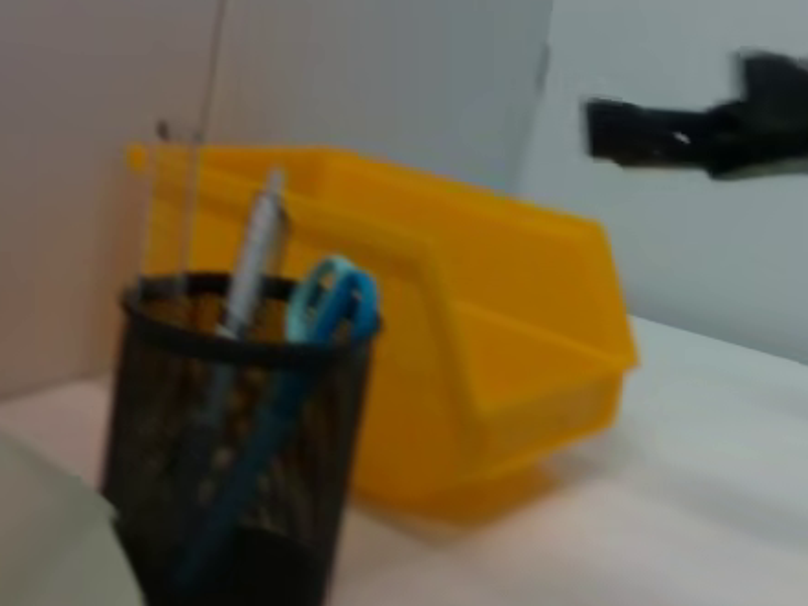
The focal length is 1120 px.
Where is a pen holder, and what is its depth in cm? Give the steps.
Pixel: (226, 474)
Edges: (108, 455), (347, 482)
Apparent size = sqrt((347 - 108)**2 + (482 - 455)**2) = 241 px
Real size ~ 7.5 cm
Distance from the camera = focal length * real size / apparent size = 1120 * 7.5 / 241 = 34.9 cm
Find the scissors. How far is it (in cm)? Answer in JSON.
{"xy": [336, 294], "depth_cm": 37.1}
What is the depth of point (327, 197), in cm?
62.9
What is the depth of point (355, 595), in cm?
40.1
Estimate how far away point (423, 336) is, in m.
0.446
